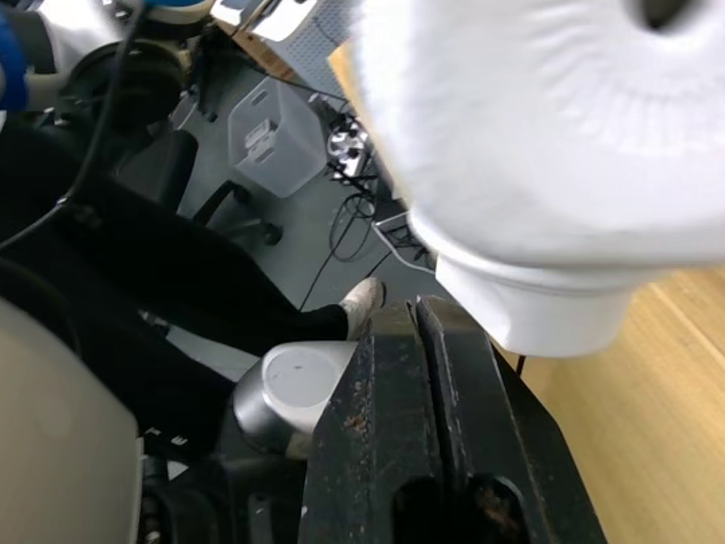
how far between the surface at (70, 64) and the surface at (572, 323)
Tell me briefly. 28.8 cm
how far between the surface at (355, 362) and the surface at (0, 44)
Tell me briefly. 26.9 cm
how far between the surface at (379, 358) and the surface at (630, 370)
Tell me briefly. 22.6 cm
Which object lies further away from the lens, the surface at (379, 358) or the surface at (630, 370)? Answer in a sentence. It's the surface at (630, 370).
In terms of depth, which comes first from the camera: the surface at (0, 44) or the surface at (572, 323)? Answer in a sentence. The surface at (572, 323) sits closer.
